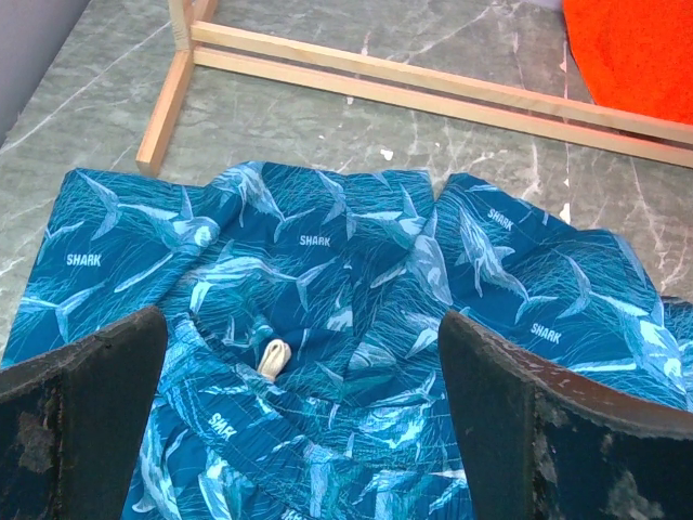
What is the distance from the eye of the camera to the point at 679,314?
39.1cm

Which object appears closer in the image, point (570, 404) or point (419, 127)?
point (570, 404)

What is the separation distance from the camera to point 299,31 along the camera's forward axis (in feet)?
1.586

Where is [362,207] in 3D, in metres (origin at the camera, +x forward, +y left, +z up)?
(0.407, -0.013, 0.045)

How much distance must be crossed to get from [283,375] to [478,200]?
0.222 metres

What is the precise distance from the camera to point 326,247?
38.6 centimetres

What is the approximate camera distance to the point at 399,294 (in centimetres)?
35.8

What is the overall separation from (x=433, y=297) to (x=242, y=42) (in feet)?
0.916

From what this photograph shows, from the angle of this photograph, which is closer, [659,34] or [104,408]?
[104,408]

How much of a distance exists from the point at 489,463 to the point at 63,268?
0.330 meters

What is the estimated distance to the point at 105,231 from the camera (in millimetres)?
342

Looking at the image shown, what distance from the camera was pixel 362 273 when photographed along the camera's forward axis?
0.381m

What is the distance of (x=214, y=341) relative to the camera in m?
0.335

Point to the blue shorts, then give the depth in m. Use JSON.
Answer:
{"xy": [350, 260], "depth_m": 0.385}

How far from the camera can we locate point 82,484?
0.094 m

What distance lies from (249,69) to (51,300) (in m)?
0.269

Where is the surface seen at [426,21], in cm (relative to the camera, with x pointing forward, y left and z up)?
(52.3, -8.8, 26.5)

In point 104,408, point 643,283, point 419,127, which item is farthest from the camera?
point 419,127
